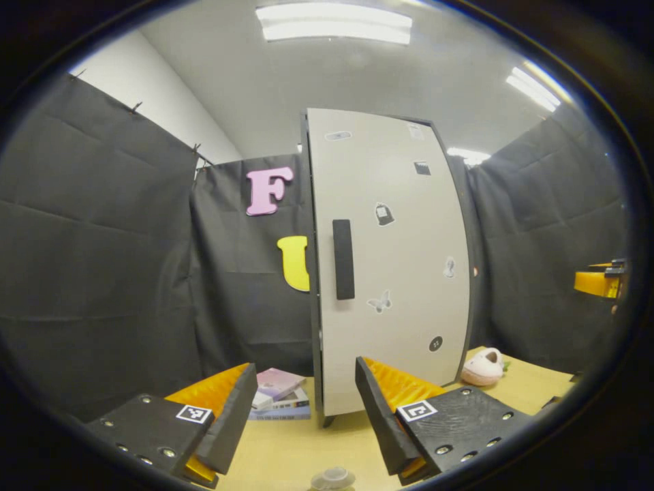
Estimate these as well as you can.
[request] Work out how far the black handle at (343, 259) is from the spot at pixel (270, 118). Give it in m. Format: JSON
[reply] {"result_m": 2.808}
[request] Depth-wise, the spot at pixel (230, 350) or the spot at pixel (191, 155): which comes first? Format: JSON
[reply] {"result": "spot at pixel (230, 350)"}
